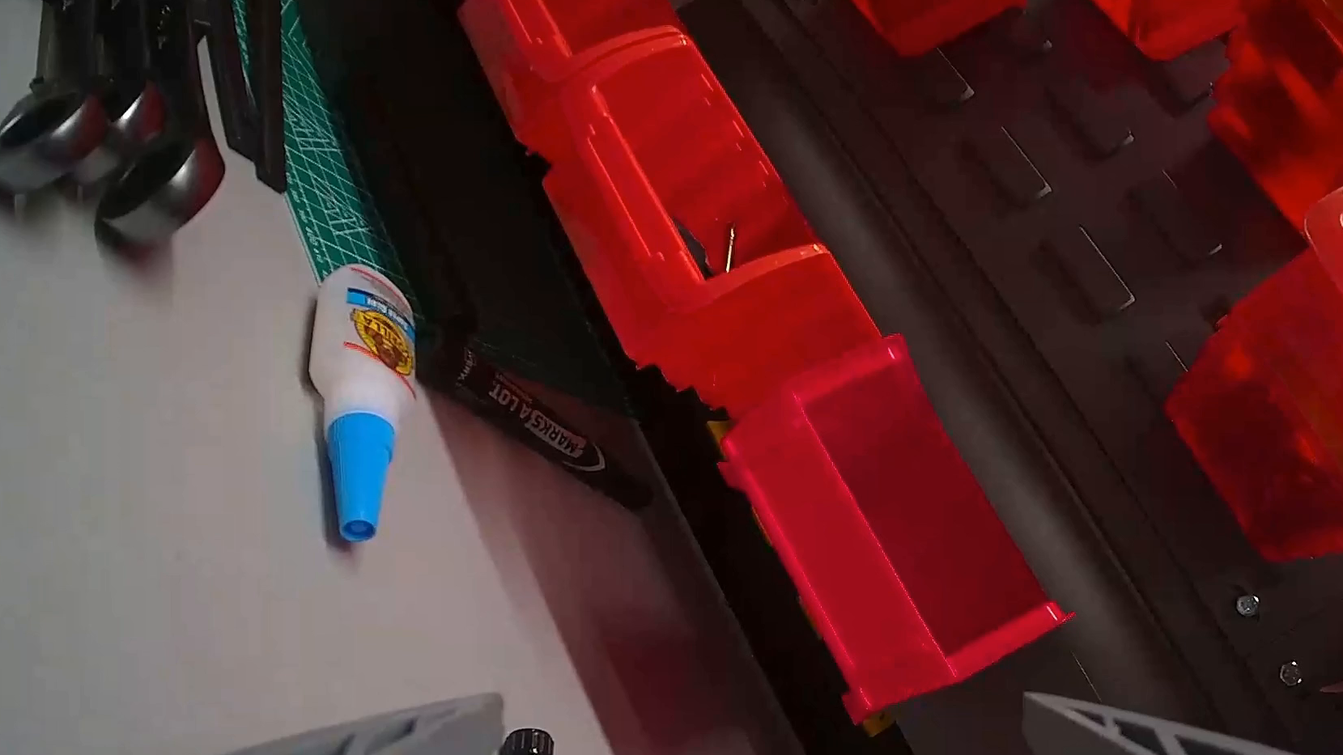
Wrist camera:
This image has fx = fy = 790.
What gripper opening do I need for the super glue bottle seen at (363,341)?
0.026m, roughly.
